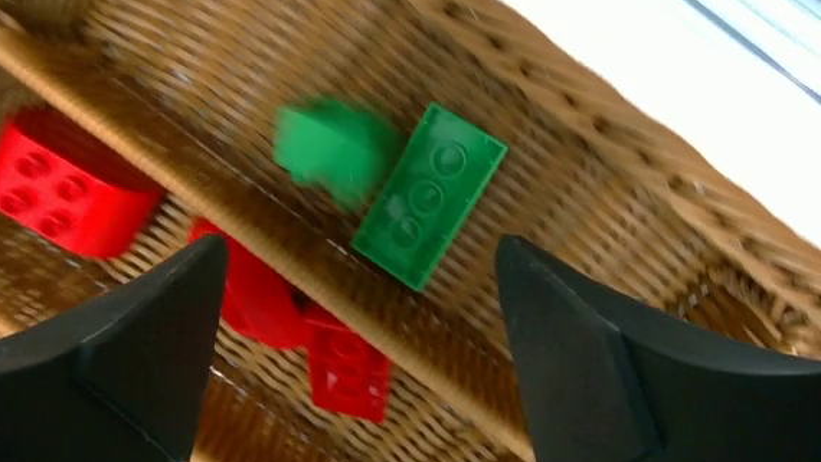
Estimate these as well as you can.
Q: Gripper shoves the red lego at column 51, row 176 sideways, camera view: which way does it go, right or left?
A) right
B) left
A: B) left
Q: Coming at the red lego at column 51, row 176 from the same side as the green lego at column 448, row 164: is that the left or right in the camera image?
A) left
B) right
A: B) right
